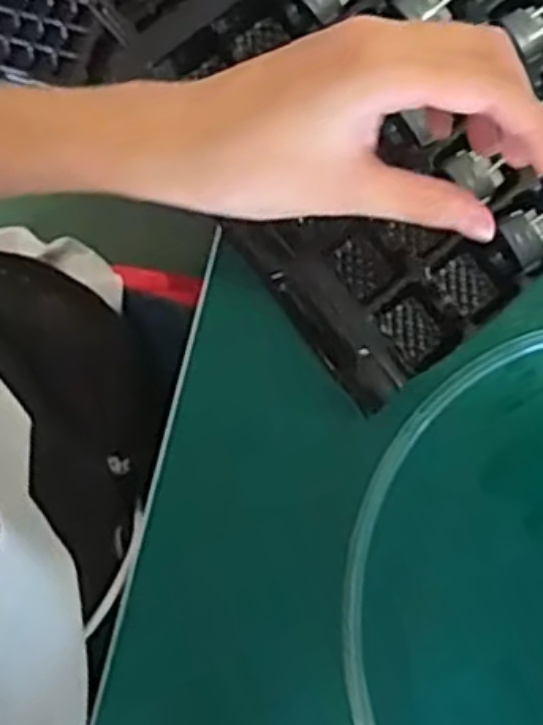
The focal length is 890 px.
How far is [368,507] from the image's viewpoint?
0.411 meters

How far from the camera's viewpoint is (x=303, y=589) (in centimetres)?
44.2

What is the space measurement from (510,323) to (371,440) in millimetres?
85

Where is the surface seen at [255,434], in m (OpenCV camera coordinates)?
(-0.006, 0.031, 0.448)

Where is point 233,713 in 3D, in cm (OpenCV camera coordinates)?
(-1.4, 14.9, 43.7)

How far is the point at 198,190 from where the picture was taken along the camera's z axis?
300 millimetres

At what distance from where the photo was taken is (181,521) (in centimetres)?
45.4

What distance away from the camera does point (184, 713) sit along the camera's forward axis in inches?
17.38

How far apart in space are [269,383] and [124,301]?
0.499ft

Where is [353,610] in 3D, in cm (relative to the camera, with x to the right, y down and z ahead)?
(3.8, 10.3, 41.4)

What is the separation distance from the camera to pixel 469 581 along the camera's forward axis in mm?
422

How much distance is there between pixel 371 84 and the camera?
0.275 metres

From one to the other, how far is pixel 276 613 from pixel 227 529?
43mm

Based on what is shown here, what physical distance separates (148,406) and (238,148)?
256 mm

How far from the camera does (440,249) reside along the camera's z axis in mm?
392

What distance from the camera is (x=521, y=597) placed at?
41.8 centimetres
